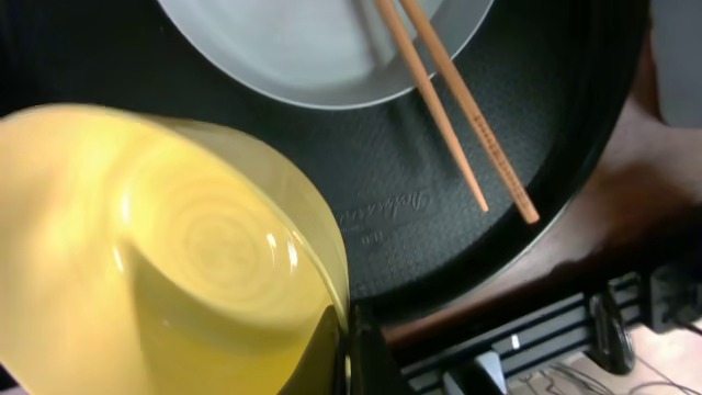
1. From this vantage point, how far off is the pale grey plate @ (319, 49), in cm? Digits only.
19.9
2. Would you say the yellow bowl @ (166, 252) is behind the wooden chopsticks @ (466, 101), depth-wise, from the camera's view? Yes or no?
No.
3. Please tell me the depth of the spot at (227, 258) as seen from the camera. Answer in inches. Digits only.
5.6
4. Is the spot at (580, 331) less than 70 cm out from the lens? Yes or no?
Yes.
